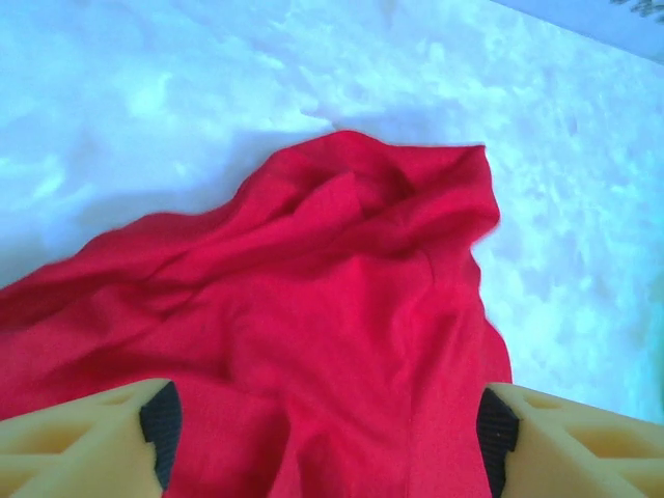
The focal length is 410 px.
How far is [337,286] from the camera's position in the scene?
21.5cm

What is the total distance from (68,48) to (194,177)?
8.2cm

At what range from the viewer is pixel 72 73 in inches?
7.53

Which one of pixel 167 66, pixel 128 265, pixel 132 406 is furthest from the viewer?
pixel 167 66

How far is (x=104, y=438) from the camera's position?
2.59 inches

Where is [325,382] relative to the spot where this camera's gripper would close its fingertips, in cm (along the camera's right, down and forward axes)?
(-0.1, 3.5, 12.4)

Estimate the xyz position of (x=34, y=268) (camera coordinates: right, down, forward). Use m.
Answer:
(-0.131, 0.007, 0.182)

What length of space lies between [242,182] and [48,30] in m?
0.112

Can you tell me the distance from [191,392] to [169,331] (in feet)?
0.097

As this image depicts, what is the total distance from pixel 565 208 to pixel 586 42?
15.0 centimetres

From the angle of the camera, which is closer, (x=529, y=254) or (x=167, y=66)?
(x=167, y=66)

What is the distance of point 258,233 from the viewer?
0.682 ft

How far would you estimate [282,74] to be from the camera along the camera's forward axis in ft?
0.768

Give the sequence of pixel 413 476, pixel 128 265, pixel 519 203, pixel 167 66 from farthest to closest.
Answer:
1. pixel 519 203
2. pixel 413 476
3. pixel 167 66
4. pixel 128 265

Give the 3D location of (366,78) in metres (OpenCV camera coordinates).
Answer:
(0.026, -0.110, 0.257)

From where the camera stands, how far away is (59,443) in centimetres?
7.3

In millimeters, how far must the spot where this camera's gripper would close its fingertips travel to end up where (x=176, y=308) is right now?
120

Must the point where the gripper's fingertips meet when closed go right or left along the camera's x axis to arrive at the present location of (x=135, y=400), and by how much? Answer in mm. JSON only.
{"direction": "left", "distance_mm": 38}

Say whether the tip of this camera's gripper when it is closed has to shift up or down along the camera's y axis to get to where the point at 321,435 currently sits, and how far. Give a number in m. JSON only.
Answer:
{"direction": "down", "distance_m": 0.063}

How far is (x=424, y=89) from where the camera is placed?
0.275m

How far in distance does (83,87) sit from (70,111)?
14 millimetres

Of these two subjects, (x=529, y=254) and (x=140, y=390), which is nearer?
(x=140, y=390)

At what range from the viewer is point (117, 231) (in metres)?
0.186

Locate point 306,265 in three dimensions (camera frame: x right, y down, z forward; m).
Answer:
(-0.010, 0.007, 0.218)

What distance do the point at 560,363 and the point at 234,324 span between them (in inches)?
10.25

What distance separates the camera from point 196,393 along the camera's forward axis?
0.187 m

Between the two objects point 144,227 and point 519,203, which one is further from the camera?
point 519,203
